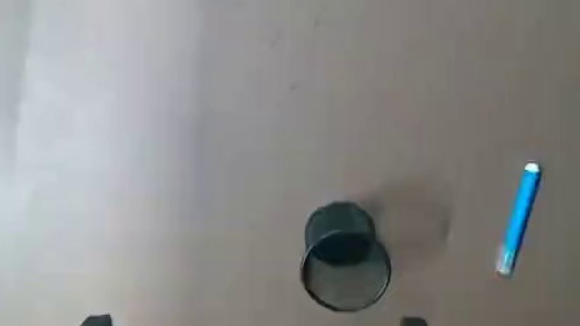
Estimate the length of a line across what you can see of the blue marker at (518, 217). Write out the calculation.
True span ≈ 13.9 cm
Edges: (502, 274), (535, 163)
Span in the image = √((535 − 502)² + (274 − 163)²) = 116 px
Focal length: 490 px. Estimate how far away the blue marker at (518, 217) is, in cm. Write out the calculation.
Distance from the camera = focal length × true span ÷ span in the image = 490 × 13.9 ÷ 116 = 58.7 cm
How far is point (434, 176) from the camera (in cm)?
55.5
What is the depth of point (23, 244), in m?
0.59
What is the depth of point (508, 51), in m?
0.52
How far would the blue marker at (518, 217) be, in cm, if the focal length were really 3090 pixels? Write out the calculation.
Distance from the camera = focal length × true span ÷ span in the image = 3090 × 13.9 ÷ 116 = 370.3 cm
